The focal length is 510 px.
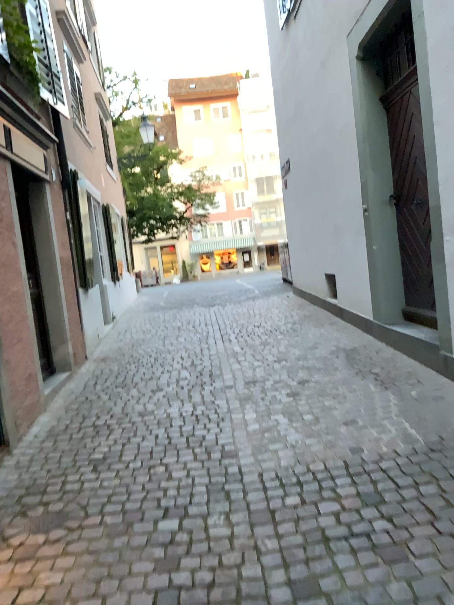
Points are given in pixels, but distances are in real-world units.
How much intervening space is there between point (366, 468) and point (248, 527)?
2.47 feet

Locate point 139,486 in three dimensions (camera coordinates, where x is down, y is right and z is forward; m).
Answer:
(1.03, -0.47, 2.74)

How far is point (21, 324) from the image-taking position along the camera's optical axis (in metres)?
3.84

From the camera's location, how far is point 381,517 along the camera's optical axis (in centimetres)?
221

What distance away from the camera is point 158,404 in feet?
13.6

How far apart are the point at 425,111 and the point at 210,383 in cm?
283

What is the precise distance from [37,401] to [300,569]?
2.71 meters

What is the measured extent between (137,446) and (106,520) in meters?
0.87

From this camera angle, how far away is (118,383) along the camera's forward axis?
492cm

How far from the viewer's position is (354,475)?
260cm

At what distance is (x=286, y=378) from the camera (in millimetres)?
4430

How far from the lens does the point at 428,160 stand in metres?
3.58

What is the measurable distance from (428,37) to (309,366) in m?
2.74

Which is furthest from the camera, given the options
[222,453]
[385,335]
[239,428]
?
[385,335]

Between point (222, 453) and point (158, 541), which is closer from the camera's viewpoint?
point (158, 541)

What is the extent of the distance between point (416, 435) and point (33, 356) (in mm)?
2897

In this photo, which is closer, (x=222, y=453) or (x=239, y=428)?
(x=222, y=453)

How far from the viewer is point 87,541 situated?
227 centimetres

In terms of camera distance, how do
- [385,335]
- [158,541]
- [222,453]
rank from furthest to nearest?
1. [385,335]
2. [222,453]
3. [158,541]

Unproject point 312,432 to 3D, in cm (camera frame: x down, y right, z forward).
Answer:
(86, 54, 320)

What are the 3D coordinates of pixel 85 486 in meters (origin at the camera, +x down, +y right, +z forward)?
(1.05, -0.77, 2.79)

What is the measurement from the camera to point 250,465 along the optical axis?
2875 millimetres
